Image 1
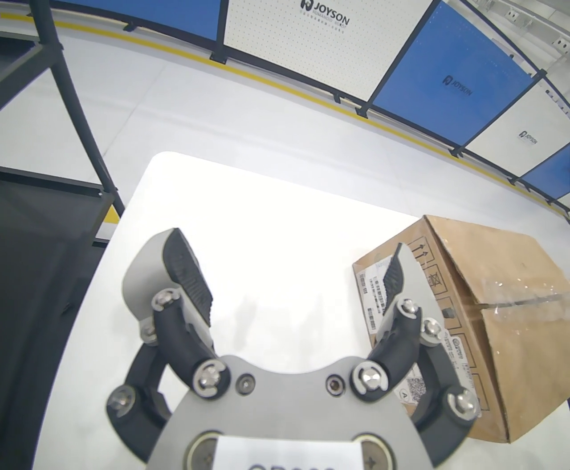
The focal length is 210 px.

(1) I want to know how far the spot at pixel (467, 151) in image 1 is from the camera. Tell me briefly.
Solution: 2695 mm from the camera.
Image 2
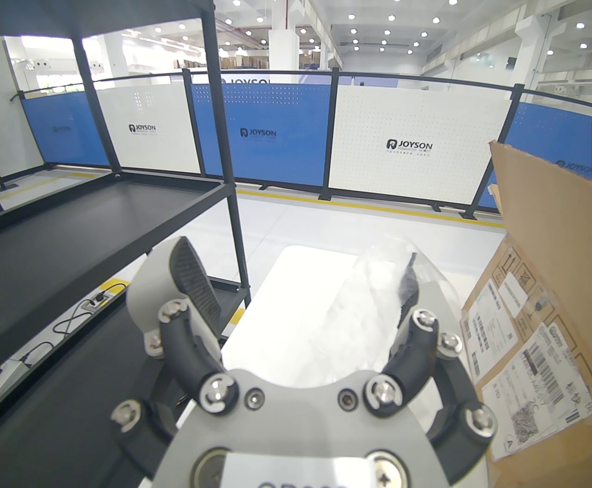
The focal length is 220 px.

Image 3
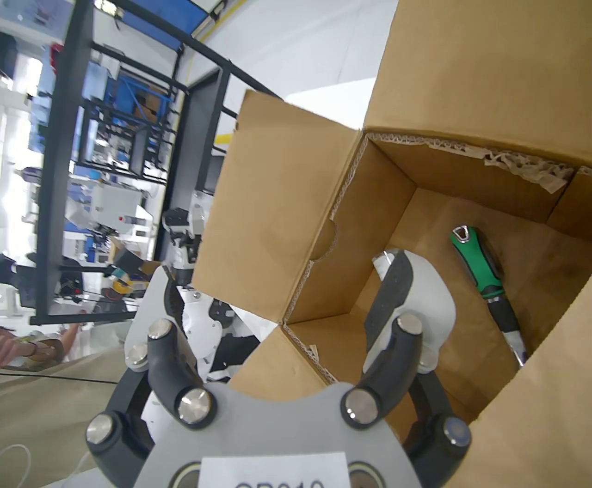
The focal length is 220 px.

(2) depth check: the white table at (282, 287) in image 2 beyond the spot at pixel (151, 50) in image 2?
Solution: No.
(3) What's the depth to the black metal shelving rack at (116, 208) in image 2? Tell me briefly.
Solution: Close to 450 mm.
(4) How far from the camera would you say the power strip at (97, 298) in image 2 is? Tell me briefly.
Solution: 1127 mm or so.
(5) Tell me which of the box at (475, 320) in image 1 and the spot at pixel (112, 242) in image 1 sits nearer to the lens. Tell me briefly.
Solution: The box at (475, 320) in image 1, it seems.
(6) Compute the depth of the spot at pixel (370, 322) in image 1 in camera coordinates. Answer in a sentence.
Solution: It's 333 mm away.
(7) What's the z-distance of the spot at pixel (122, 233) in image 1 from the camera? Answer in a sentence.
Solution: It's roughly 281 mm from the lens.
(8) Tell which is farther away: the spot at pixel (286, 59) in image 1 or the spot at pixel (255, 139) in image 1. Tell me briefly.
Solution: the spot at pixel (286, 59) in image 1
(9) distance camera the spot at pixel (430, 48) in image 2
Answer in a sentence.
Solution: The spot at pixel (430, 48) in image 2 sits about 4284 mm away.
